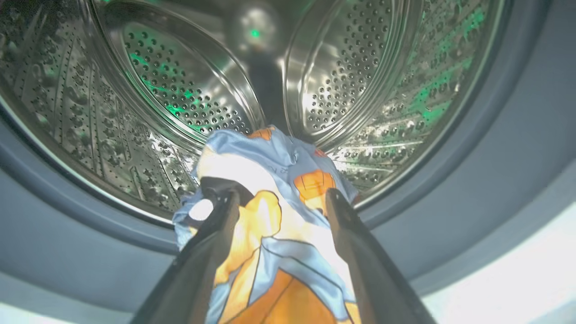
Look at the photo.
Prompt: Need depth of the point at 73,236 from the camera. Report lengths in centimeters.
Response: 14.0 centimeters

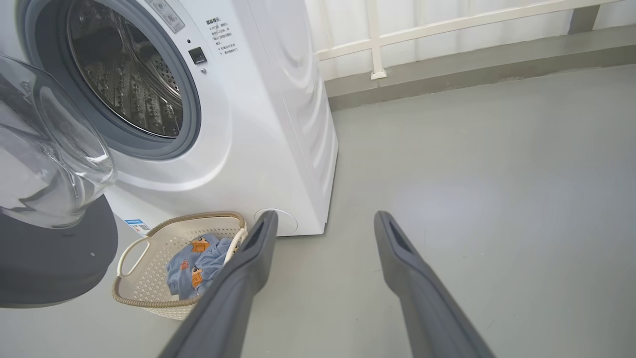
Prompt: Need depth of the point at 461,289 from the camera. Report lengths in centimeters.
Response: 42.7 centimeters

